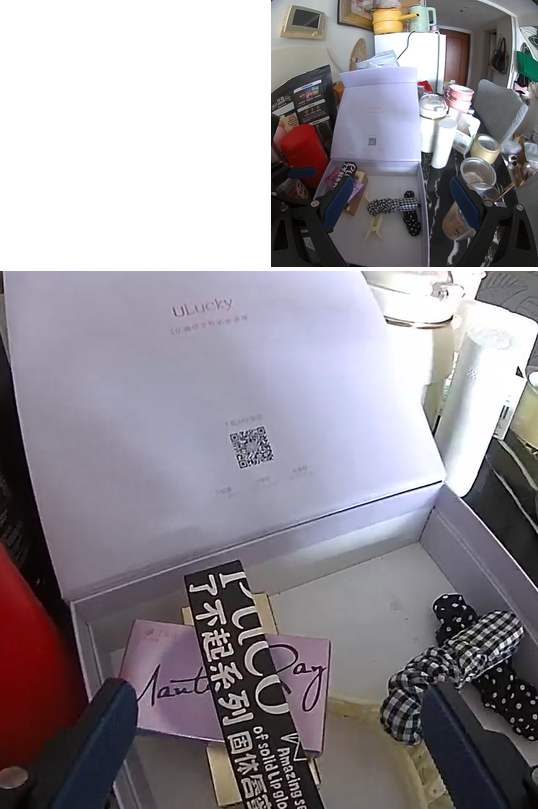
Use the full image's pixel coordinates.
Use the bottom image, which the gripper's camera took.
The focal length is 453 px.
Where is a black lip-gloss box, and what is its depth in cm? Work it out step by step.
Location: (255, 714)
Edges: (219, 722), (286, 699)
Span in the image = sqrt((286 - 219)^2 + (722 - 699)^2) = 71 px
Real span ≈ 2.5 cm
Depth = focal length * real span / span in the image = 453 * 2.5 / 71 = 16.0 cm
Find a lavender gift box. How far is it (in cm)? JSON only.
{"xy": [524, 606], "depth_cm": 22.1}
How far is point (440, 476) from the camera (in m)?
0.255
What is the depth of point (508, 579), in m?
0.229
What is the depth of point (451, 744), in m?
0.092
